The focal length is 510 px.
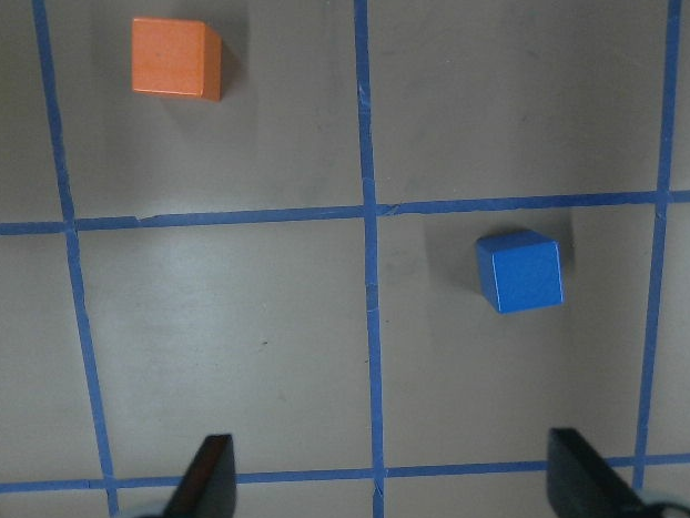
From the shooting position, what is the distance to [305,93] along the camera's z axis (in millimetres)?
397

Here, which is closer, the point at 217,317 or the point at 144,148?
the point at 144,148

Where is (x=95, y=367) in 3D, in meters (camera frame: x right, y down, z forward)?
(-0.216, 0.094, 0.448)

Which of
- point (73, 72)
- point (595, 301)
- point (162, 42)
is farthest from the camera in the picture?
point (595, 301)

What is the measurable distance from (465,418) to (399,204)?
0.200 metres

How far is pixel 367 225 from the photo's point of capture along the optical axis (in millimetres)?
419

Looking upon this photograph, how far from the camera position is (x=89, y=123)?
1.325 feet

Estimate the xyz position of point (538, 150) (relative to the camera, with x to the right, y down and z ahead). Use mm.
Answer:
(154, -87, 405)

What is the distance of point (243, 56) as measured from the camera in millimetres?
392

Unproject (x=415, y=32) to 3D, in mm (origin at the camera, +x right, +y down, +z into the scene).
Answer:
(54, -172, 387)

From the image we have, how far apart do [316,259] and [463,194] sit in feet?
0.428

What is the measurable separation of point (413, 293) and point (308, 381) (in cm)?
11.9

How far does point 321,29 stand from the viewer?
1.270 ft

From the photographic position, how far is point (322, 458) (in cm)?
46.5

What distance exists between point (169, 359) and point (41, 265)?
0.428 ft

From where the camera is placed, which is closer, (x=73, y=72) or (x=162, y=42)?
(x=162, y=42)

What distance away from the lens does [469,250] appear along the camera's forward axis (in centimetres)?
42.2

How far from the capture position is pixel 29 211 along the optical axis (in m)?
0.419

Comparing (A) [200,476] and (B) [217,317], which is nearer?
(A) [200,476]

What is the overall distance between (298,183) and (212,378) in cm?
18.6

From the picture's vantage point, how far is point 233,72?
0.395 m

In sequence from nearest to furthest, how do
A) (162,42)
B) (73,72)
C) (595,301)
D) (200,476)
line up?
(200,476) → (162,42) → (73,72) → (595,301)

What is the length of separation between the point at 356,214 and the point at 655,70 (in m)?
0.257
